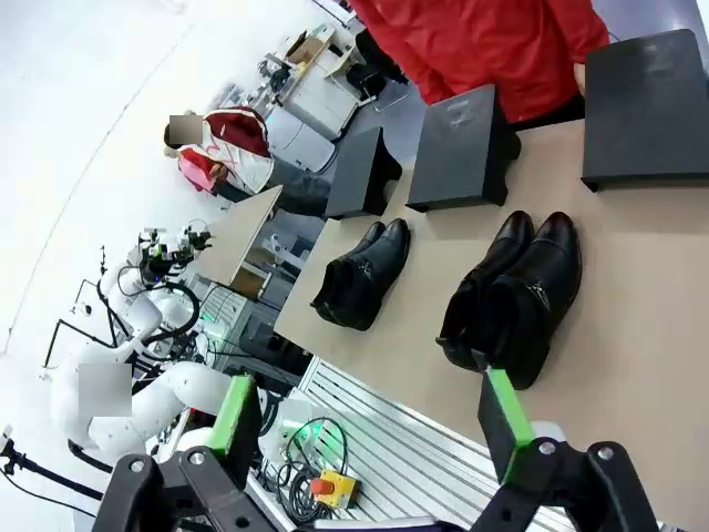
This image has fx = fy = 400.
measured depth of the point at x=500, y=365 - 0.47 m.
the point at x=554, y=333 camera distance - 0.49 m.
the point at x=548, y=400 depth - 0.46 m.
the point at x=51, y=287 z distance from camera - 3.65 m.
